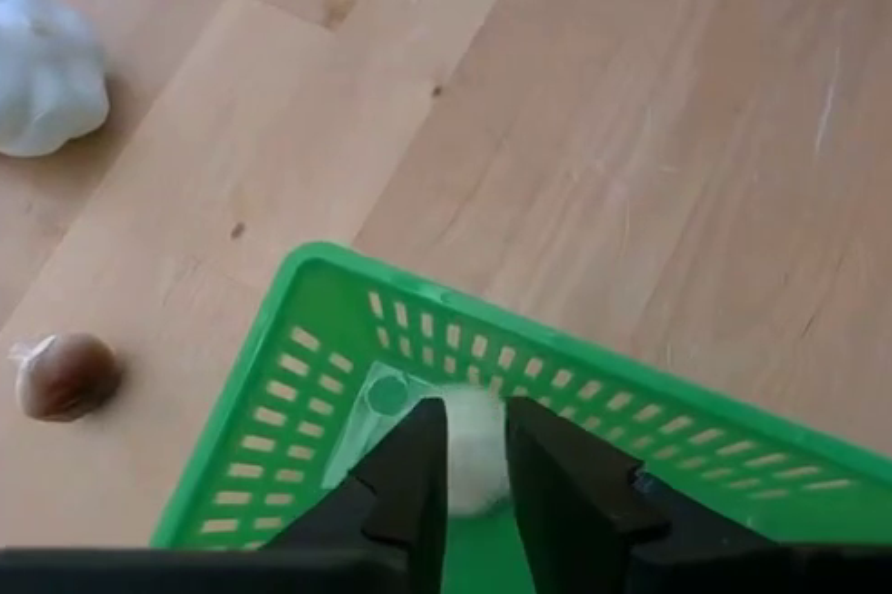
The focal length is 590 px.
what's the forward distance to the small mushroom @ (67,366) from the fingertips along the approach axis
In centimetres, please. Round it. About 6 cm.
